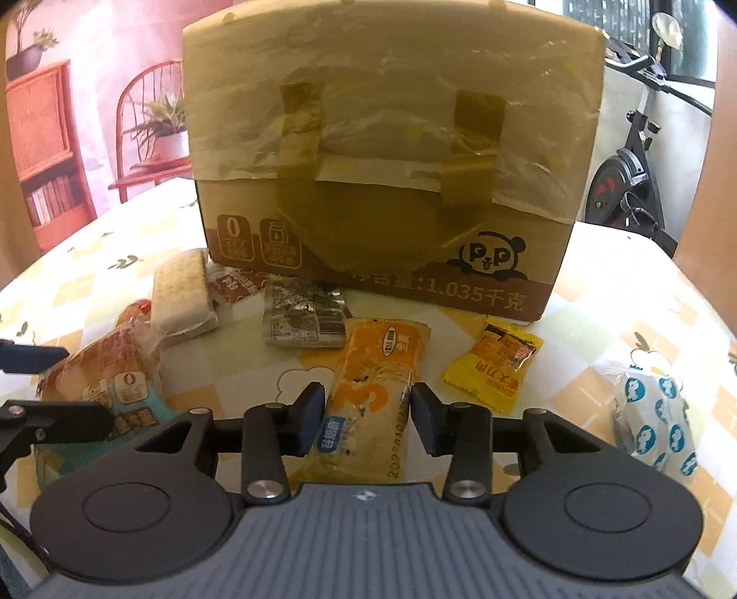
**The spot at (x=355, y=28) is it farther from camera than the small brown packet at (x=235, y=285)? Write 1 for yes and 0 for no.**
0

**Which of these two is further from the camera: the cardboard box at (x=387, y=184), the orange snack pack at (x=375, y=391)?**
The farther one is the cardboard box.

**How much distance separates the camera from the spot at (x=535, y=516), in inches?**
The spot at (x=535, y=516) sits about 1.8 inches away.

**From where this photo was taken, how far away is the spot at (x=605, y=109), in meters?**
Maybe 1.135 meters.

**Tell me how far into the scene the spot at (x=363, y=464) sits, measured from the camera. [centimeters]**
10.5 centimeters, roughly.

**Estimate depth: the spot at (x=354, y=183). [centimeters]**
Roughly 21.5 centimeters from the viewpoint.

